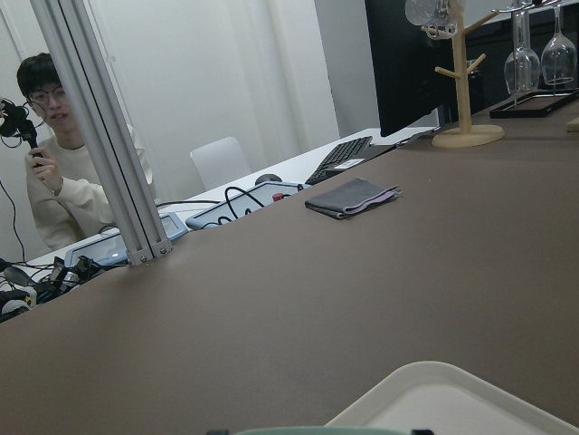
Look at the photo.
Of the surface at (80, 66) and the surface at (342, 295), the surface at (342, 295) is lower.
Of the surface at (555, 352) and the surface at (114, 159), the surface at (114, 159) is higher.
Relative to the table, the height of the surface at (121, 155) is 172 millimeters.
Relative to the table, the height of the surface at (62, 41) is 336 millimeters.
